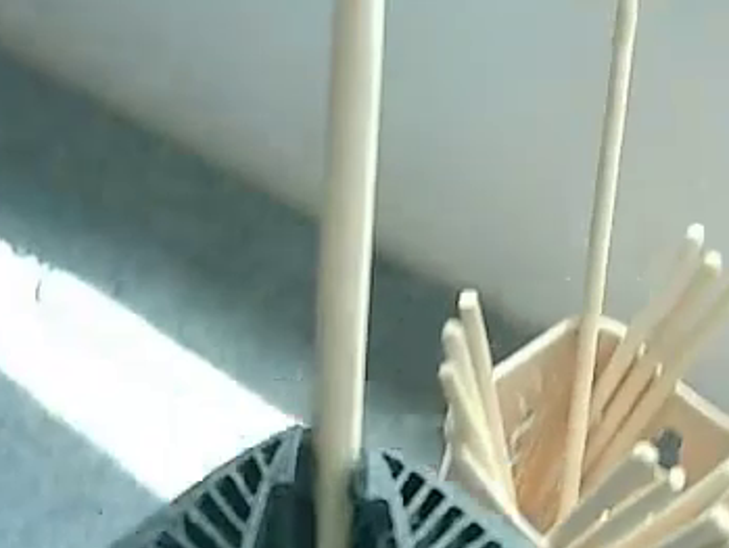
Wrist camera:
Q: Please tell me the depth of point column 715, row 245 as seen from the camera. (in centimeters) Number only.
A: 43.0
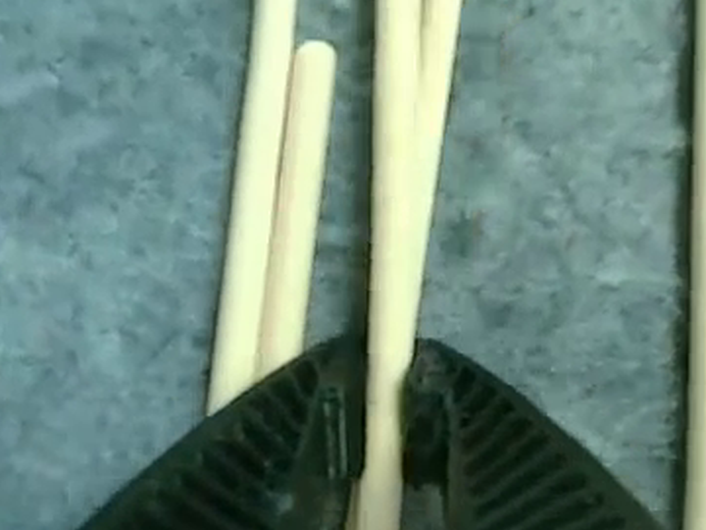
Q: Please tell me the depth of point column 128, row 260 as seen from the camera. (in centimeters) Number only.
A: 12.1
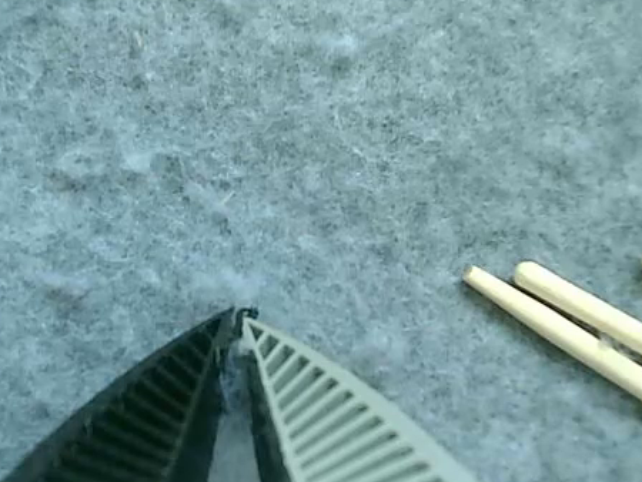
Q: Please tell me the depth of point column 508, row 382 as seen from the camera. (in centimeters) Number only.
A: 13.9
